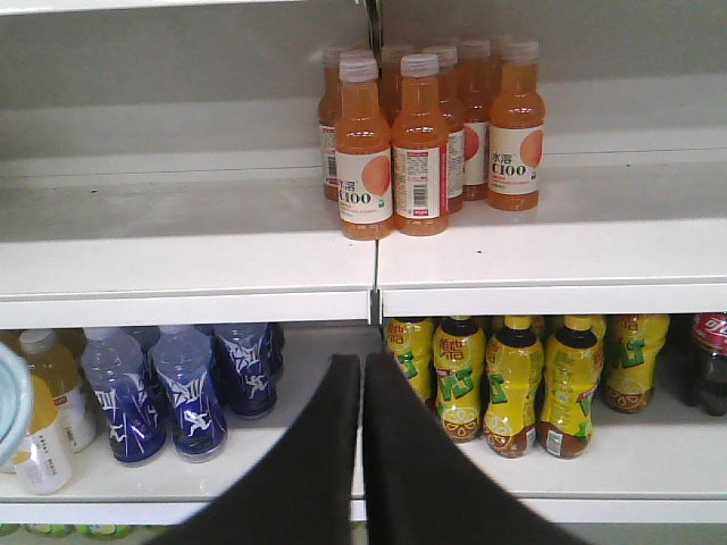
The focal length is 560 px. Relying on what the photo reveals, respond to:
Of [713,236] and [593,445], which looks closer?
[713,236]

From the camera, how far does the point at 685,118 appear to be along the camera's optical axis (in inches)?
31.45

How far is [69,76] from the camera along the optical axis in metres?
0.821

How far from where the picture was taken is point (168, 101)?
32.60 inches

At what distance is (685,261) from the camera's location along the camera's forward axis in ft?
1.849

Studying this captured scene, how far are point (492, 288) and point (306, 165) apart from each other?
409 millimetres

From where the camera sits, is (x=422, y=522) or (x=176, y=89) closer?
(x=422, y=522)

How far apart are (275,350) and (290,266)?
29.9cm

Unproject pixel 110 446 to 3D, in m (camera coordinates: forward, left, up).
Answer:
(0.783, 0.345, -0.265)

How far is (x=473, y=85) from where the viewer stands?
26.91 inches

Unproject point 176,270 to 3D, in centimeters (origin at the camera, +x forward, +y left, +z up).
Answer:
(61.1, 19.9, -1.7)

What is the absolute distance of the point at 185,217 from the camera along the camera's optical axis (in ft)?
2.439

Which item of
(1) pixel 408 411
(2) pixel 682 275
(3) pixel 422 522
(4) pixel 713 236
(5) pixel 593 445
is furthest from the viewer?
(5) pixel 593 445

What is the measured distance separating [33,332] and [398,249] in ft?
1.556

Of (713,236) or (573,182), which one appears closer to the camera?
(713,236)

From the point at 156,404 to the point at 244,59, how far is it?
0.490m

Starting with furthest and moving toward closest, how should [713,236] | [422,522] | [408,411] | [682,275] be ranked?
1. [713,236]
2. [682,275]
3. [408,411]
4. [422,522]

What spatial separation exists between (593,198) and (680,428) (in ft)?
1.093

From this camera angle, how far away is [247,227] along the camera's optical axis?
2.310 feet

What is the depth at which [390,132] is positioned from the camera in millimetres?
617

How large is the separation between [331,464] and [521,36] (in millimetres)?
797

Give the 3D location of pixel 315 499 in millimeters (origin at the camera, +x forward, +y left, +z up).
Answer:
(67, 5, -29)

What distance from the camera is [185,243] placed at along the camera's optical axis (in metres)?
0.672
